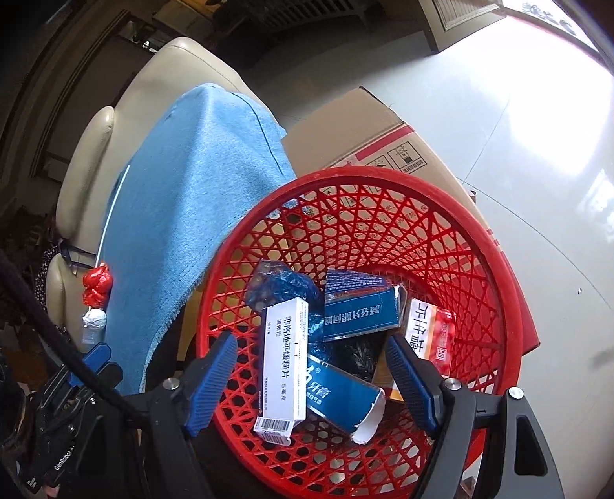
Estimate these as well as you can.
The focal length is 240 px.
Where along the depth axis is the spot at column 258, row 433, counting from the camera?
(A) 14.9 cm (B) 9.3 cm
A
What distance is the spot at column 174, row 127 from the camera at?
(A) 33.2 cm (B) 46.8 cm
A
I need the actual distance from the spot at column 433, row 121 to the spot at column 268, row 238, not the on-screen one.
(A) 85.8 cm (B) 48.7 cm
A
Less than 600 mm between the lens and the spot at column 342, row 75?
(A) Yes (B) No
B
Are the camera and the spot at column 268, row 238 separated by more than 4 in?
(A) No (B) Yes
B
